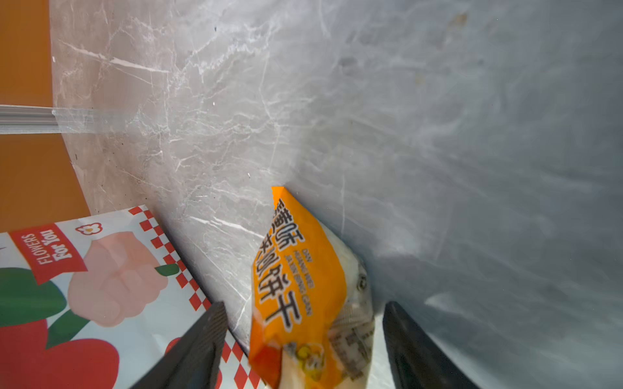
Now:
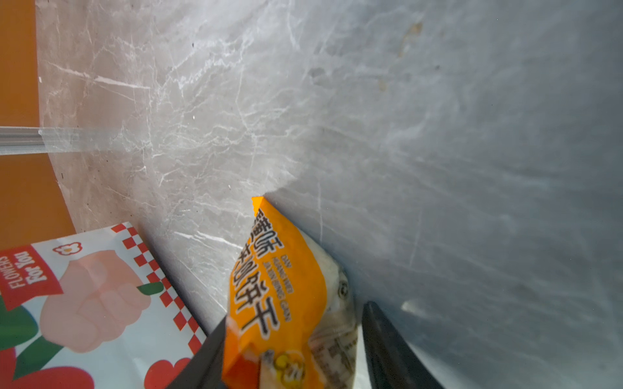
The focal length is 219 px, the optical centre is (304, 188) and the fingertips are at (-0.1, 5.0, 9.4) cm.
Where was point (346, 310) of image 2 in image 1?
[364, 302]
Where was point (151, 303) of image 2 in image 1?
[168, 284]
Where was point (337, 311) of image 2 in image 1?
[355, 303]
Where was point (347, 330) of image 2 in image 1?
[364, 320]
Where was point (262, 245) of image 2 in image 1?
[283, 237]
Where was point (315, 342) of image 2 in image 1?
[333, 331]
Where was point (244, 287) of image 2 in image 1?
[267, 278]
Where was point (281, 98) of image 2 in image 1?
[307, 87]
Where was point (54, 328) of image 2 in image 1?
[81, 303]
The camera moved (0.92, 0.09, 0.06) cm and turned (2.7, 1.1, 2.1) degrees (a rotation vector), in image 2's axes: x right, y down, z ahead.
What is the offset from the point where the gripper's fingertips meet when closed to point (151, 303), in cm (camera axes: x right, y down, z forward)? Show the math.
Same point in image 1: (168, 284)
Lens distortion: small
Corrected for the turn = (168, 284) rotated by (-2.7, -1.1, -2.1) degrees = (163, 303)
Shift in x = 163 - 151 = 12 px
Pixels from centre = 163 - 304 = -141 px
Depth = (focal length * move right - pixels from centre * move ahead) / shift = (219 * 0.92 - (-141) * 0.06) / 12 = (201.48 - (-8.46)) / 12 = 209.94 / 12 = 17.5 cm
Right of the camera ~ -12.3 cm
Down from the camera ~ 8.6 cm
Offset = (right, down, depth) - fingertips = (-12.3, 8.6, 17.5) - (-0.1, 5.0, 9.4) = (-12.2, 3.6, 8.1) cm
Would closing now pinch that exact spot? no
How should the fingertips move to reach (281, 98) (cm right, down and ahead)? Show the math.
Same point in image 1: (307, 87)
Lens distortion: small
Corrected for the turn = (307, 87) rotated by (-2.7, -1.1, -2.1) degrees = (299, 99)
Shift in x = 299 - 281 = 18 px
Pixels from centre = 299 - 304 = -5 px
Depth = (focal length * move right - pixels from centre * move ahead) / shift = (219 * 0.92 - (-5) * 0.06) / 18 = (201.48 - (-0.3)) / 18 = 201.78 / 18 = 11.2 cm
Right of the camera ~ -1.2 cm
Down from the camera ~ -4.3 cm
Offset = (right, down, depth) - fingertips = (-1.2, -4.3, 11.2) - (-0.1, 5.0, 9.4) = (-1.1, -9.3, 1.8) cm
Would closing now pinch that exact spot? no
